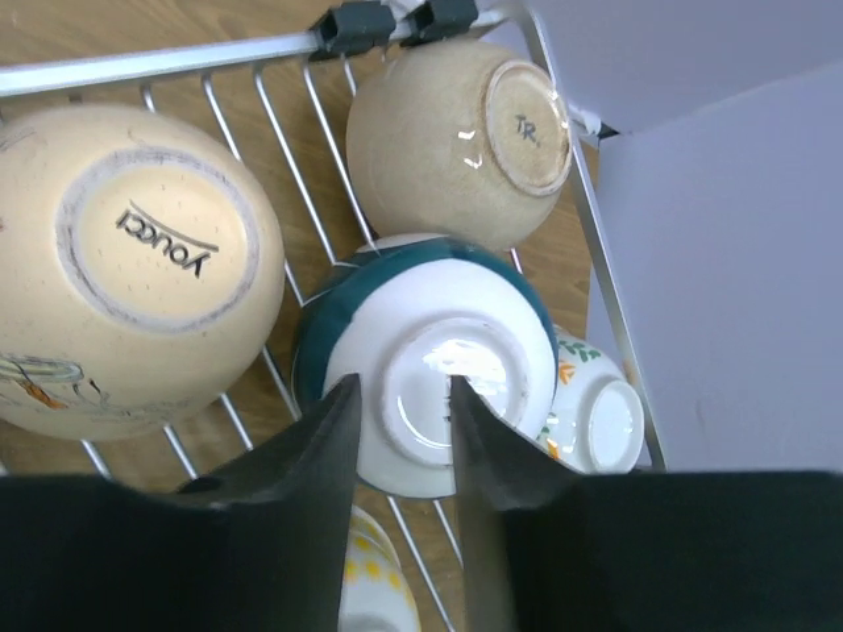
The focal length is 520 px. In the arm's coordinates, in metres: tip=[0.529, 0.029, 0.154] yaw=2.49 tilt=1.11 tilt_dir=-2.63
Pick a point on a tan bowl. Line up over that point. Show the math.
Tan bowl: pixel (141, 249)
Going straight down, the gripper lands at: (359, 385)
Gap right in the picture: about -0.065 m
Gap up in the picture: about 0.036 m
Picture right, in the arm's axes = (cos(yaw), sin(yaw)) = (cos(2.49), sin(2.49)) = (-0.795, 0.606)
Picture up, in the arm's axes = (-sin(yaw), cos(yaw)) = (-0.606, -0.795)
Move = gap right * picture right + gap up * picture up = -0.065 * (-0.795, 0.606) + 0.036 * (-0.606, -0.795) = (0.030, -0.068) m
Target = tip + move = (0.529, 0.029) + (0.030, -0.068) = (0.559, -0.039) m
Distance to move = sqrt(0.030^2 + (-0.068)^2) = 0.074 m
Lined up to begin with (within 0.02 m)? 0.074 >= 0.02, so no
